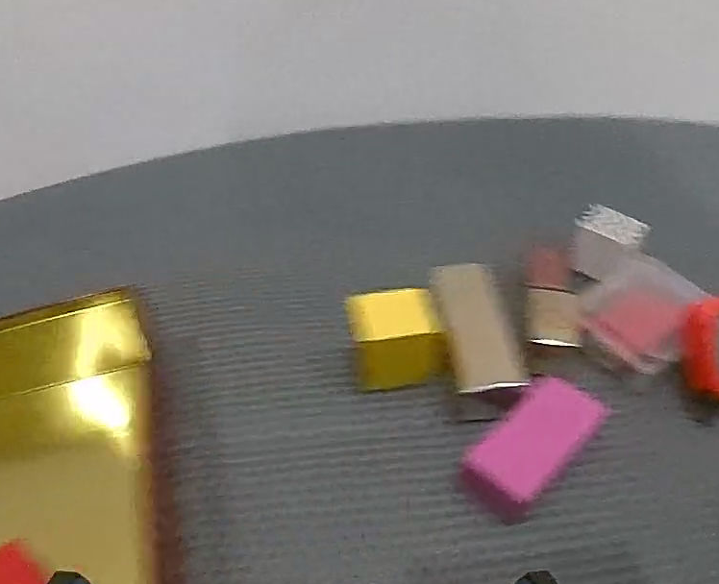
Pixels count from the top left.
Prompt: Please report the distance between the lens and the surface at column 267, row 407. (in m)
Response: Maybe 0.304 meters.

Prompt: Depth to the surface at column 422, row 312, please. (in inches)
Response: Roughly 11.8 inches from the viewpoint.

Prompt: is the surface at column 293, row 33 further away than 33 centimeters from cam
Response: yes

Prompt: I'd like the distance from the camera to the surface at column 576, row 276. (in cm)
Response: Approximately 37.2 centimeters.

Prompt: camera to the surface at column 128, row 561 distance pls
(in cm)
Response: Estimated at 23.6 centimeters.

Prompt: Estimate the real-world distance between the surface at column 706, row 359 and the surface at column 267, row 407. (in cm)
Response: Looks like 22.8 centimeters.

